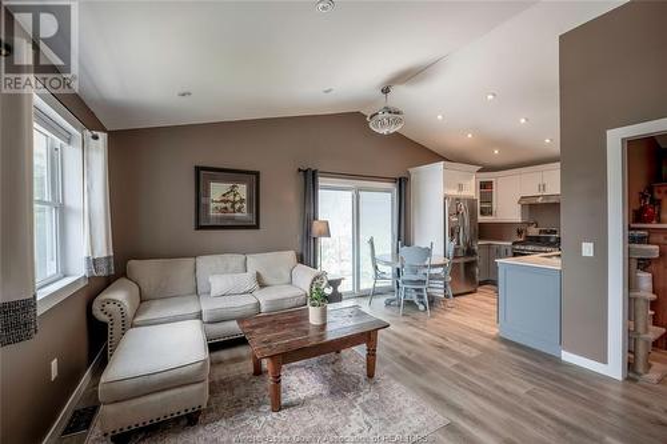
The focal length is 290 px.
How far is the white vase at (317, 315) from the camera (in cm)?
246.3
